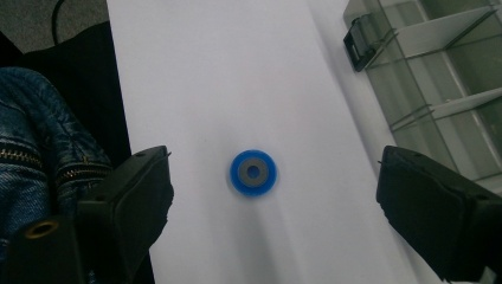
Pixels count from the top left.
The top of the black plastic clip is 2.8 centimeters above the table.
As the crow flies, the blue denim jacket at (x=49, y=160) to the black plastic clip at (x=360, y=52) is 24.3 centimeters.
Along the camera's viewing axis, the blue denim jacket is 20.0 centimeters out.
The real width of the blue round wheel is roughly 2.9 centimeters.
